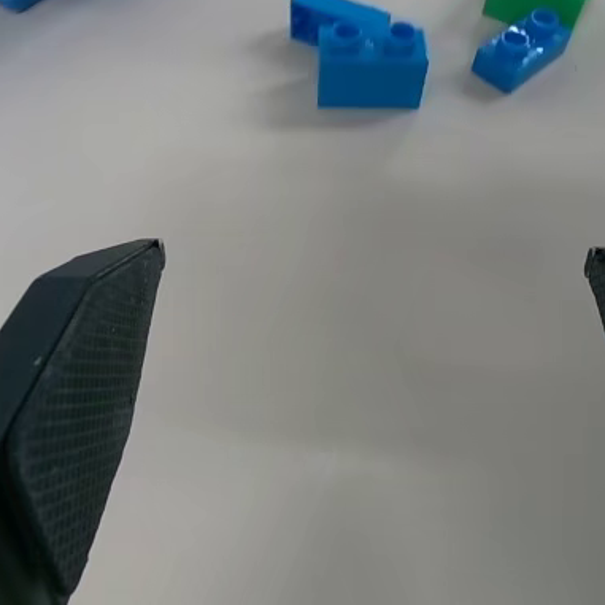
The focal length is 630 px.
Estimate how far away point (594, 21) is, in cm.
20.7
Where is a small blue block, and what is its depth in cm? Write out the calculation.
Pixel: (535, 40)
Endpoints: (484, 78), (558, 21)
Span in pixels = √((558 − 484)² + (78 − 21)²) = 93 px
True span ≈ 2.9 cm
Depth = focal length × true span ÷ span in pixels = 630 × 2.9 ÷ 93 = 19.6 cm
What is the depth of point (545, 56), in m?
0.202
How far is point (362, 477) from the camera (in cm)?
11.6
